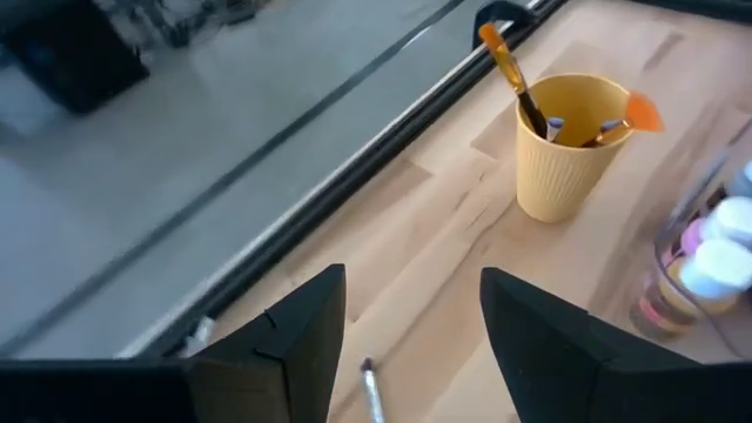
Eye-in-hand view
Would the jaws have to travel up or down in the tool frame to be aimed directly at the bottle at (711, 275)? Shift down.
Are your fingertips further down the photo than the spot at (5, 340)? No.
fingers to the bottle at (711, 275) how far 18.4 centimetres, roughly.
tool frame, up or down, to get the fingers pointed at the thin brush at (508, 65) You'd move up.
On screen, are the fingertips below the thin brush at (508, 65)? Yes.
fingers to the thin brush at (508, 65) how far 20.9 centimetres, roughly.
